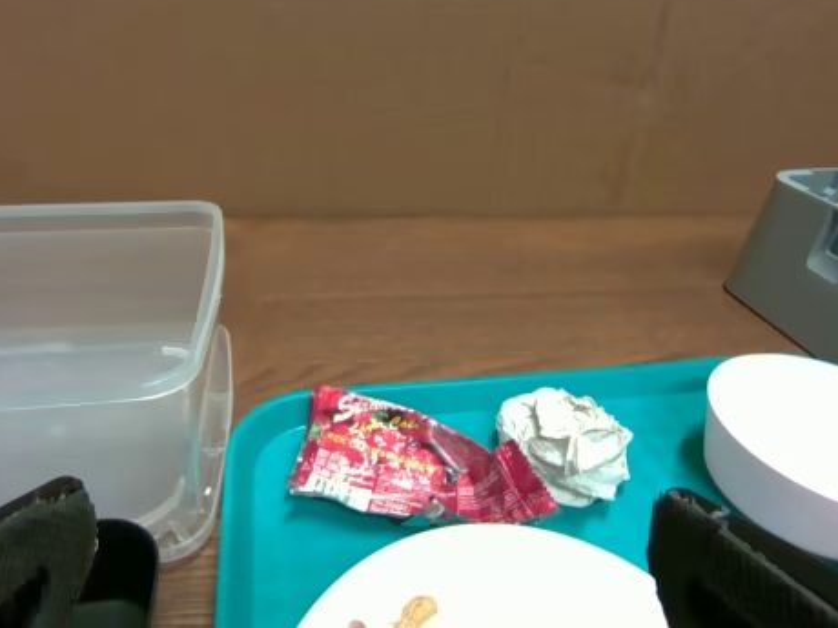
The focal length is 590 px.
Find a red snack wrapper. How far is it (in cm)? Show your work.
Pixel: (390, 463)
Edges: (306, 438), (556, 504)
Size in pixels = √((556 − 306)² + (504 − 438)²) = 259 px
Real size ≈ 12.6 cm
Distance from the camera = focal length × real size ÷ size in pixels = 590 × 12.6 ÷ 259 = 28.7 cm
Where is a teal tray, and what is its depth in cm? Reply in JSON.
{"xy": [296, 539], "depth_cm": 28.2}
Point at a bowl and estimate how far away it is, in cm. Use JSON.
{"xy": [827, 446], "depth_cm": 28.3}
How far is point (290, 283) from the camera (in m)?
0.50
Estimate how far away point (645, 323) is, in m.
0.47
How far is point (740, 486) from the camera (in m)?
0.29
